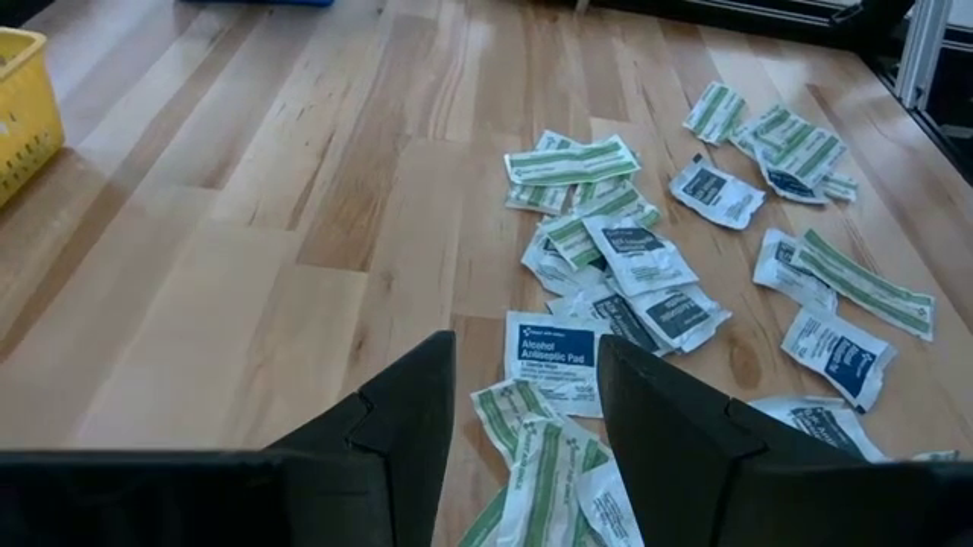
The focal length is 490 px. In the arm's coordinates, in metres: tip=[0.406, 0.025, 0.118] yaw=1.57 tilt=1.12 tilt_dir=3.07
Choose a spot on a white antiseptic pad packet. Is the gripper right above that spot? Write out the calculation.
White antiseptic pad packet: pixel (551, 362)
Where the gripper would land: (478, 524)
Gap right in the picture: about 0.033 m
Gap up in the picture: about 0.072 m
Picture right, in the arm's axes = (cos(yaw), sin(yaw)) = (cos(1.57), sin(1.57)) = (0.001, 1.000)
Picture up, in the arm's axes = (-sin(yaw), cos(yaw)) = (-1.000, 0.001)
Move = gap right * picture right + gap up * picture up = 0.033 * (0.001, 1.000) + 0.072 * (-1.000, 0.001) = (-0.072, 0.033) m
New position = tip + move = (0.406, 0.025) + (-0.072, 0.033) = (0.334, 0.058) m
Distance to move = sqrt((-0.072)^2 + 0.033^2) = 0.079 m
Lined up (within 0.02 m)? 0.079 >= 0.02, so no
